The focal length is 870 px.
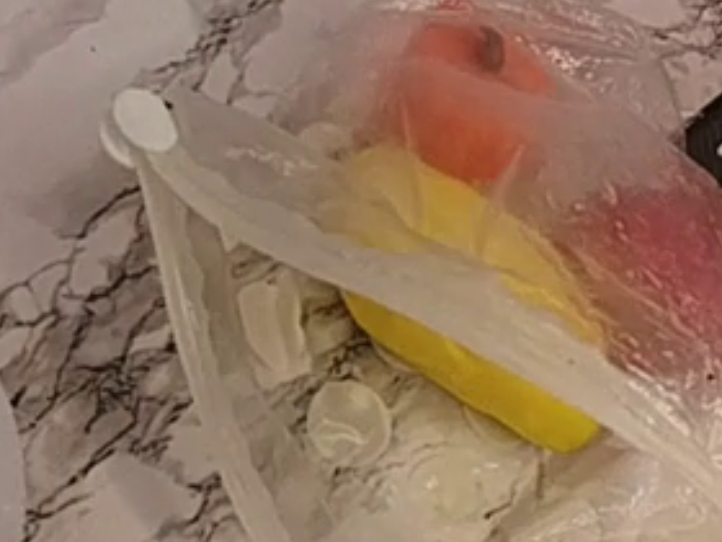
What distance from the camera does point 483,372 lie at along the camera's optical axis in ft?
0.88

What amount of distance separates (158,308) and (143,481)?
56mm

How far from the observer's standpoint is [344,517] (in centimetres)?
25.8

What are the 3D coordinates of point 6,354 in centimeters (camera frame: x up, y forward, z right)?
(-2.5, 23.8, -10.3)

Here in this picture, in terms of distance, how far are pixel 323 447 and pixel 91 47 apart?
0.545ft

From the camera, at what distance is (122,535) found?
0.23 m

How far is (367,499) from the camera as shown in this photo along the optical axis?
264 millimetres

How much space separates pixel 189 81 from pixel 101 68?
0.03 metres

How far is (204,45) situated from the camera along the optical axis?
0.33 metres

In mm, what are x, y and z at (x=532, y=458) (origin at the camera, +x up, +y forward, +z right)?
(-66, 296, 60)

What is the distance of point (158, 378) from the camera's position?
25.6cm

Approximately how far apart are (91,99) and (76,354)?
0.10 m

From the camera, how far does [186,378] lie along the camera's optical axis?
259mm

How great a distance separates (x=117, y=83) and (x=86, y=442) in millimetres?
133

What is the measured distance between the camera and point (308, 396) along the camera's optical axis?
273 millimetres

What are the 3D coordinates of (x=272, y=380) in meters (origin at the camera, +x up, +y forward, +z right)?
(-0.034, 0.270, -0.028)

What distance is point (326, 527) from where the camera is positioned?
254mm

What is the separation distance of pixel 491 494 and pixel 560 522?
27 mm
